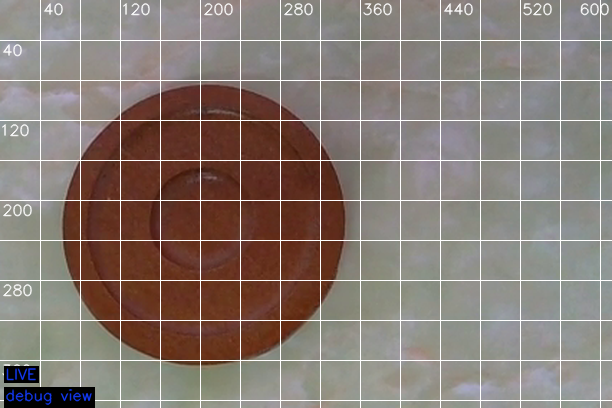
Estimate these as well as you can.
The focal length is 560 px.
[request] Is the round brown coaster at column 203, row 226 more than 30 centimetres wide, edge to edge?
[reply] No.
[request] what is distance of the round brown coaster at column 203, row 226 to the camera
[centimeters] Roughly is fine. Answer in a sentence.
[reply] The camera is 22 centimetres from the round brown coaster at column 203, row 226.
